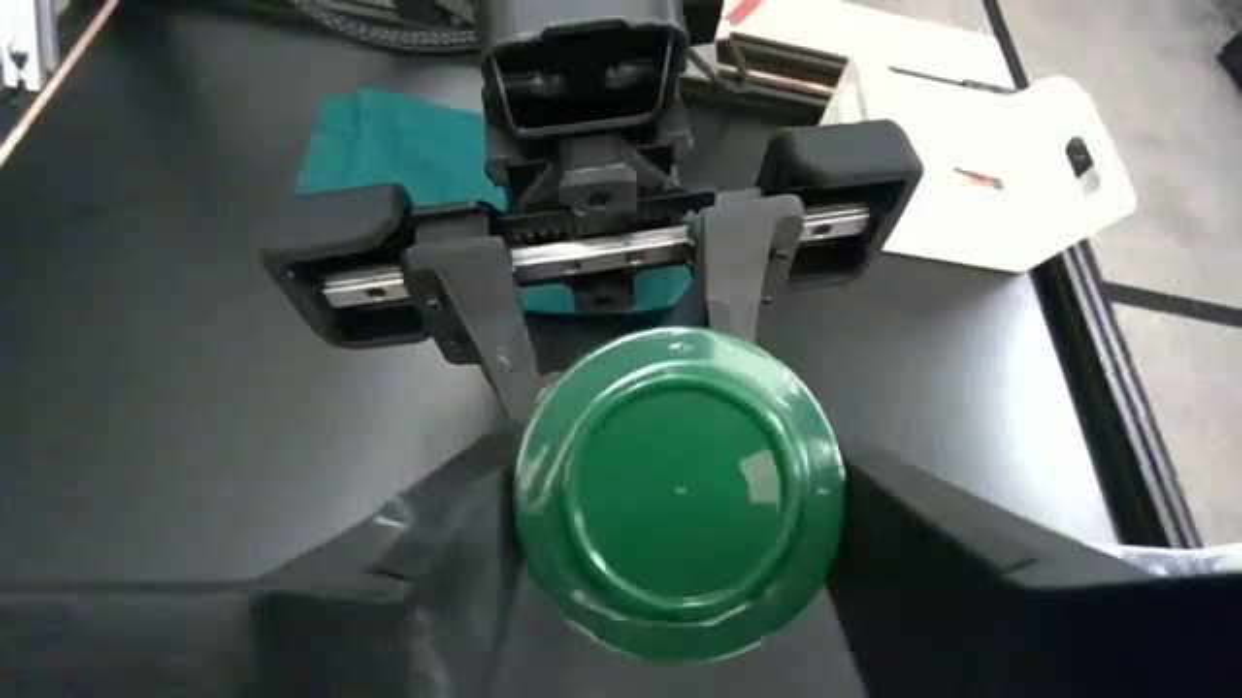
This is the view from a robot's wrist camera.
Query: How far should the jaws open to grab the oregano jar at <678, 483>?
A: 9.7 cm
B: 4.5 cm
Result: B
Query: What's the distance to the oregano jar at <678, 483> from the camera position?
A: 12.0 cm
B: 4.3 cm
C: 6.1 cm
D: 8.5 cm
Result: D
